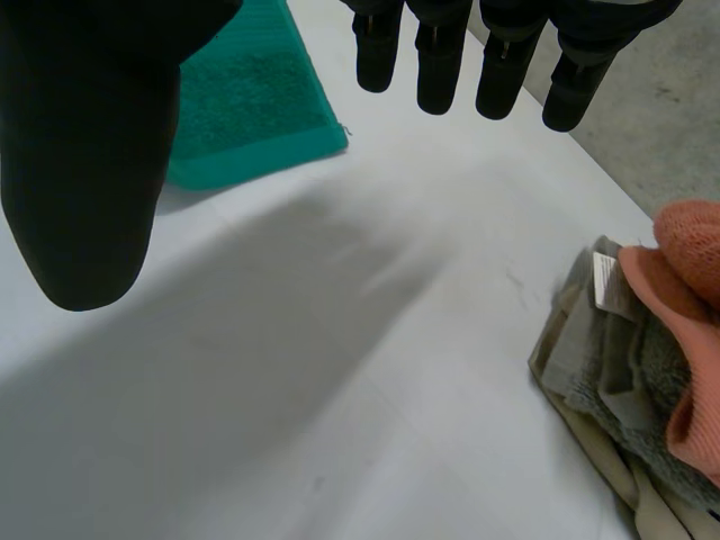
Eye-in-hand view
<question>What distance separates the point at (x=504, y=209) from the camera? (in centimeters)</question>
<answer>approx. 36.9 centimeters</answer>
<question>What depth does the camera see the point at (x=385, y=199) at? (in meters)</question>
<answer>approx. 0.286 meters</answer>
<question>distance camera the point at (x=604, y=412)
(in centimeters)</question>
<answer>approx. 23.2 centimeters</answer>
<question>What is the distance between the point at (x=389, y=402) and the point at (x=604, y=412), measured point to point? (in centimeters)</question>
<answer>approx. 12.0 centimeters</answer>
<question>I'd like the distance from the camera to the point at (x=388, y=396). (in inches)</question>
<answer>approx. 8.1 inches</answer>
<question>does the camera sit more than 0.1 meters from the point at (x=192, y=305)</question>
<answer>yes</answer>
